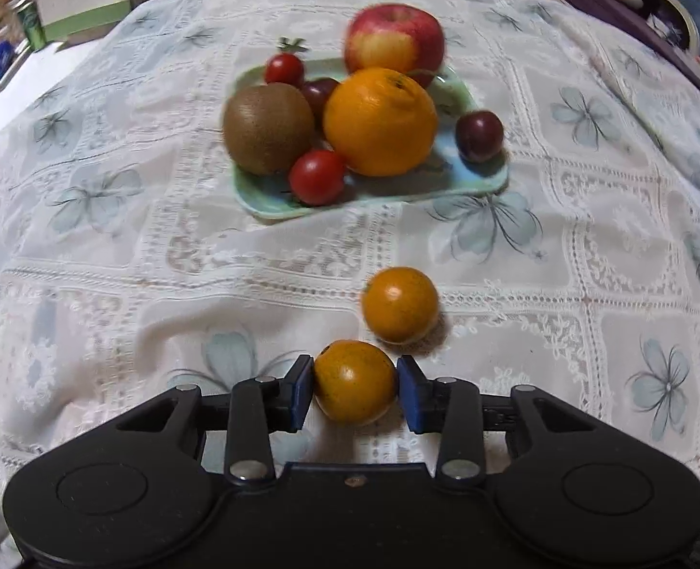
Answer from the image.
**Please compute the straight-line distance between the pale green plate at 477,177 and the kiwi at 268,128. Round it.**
about 15 centimeters

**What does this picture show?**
A black gripper is holding a small orange fruit over a table with a floral lace-patterned cloth, with another like it just beyond and a pale green dish of assorted fruit further back.

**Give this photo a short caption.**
A gripper holds a small orange fruit near a dish of mixed fruit.

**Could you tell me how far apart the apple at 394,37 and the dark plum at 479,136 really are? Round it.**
about 9 centimeters

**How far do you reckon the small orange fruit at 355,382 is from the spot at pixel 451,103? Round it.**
about 24 centimeters

